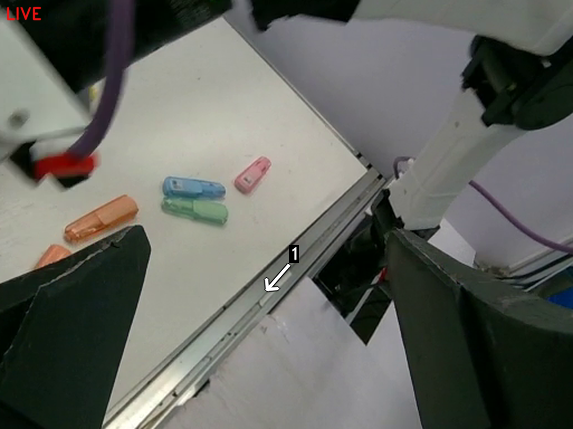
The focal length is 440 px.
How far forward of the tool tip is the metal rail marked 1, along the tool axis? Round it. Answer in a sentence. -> For the fingertips to be even with the metal rail marked 1, the arm must advance 17 cm.
